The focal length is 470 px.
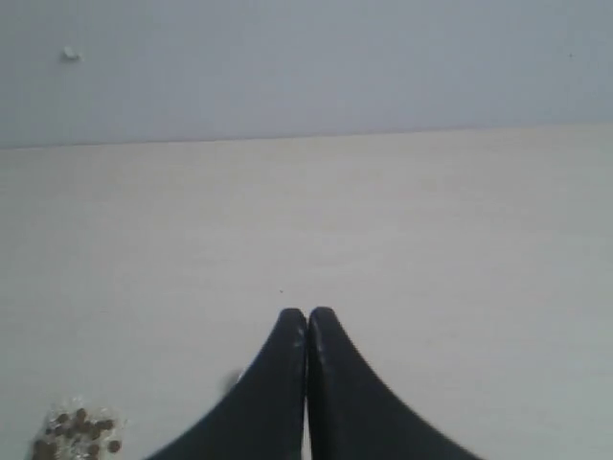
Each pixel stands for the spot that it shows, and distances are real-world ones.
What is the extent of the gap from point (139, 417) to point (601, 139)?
513 mm

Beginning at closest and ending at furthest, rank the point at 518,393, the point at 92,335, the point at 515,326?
1. the point at 518,393
2. the point at 515,326
3. the point at 92,335

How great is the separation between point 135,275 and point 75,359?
0.090 m

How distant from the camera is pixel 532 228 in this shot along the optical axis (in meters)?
0.433

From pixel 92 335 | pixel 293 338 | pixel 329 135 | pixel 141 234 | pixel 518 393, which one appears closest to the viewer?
pixel 293 338

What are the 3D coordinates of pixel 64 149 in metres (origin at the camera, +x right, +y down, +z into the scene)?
(-0.320, -0.082, 0.633)

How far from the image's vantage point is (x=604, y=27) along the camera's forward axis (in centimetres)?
43.6

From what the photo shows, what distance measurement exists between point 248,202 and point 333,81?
0.533 ft

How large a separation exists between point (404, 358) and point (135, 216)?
32.4 cm

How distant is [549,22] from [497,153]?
0.133 metres

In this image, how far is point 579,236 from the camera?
419 millimetres

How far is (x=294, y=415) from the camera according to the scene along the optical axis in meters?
0.073

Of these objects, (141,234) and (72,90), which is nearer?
(141,234)

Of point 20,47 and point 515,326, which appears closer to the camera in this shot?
point 515,326

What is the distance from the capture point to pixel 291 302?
41.5cm

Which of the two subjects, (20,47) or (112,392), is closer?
(112,392)

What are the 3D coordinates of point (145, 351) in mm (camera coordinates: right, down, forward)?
(-135, 118, 401)

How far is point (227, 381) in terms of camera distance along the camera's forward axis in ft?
1.219

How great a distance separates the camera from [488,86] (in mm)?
499

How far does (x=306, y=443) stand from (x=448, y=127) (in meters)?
0.373

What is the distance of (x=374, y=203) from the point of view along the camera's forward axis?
48.5 cm

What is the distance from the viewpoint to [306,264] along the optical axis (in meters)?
0.441

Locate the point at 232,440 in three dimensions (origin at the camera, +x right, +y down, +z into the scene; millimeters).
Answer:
(-10, 31, 65)
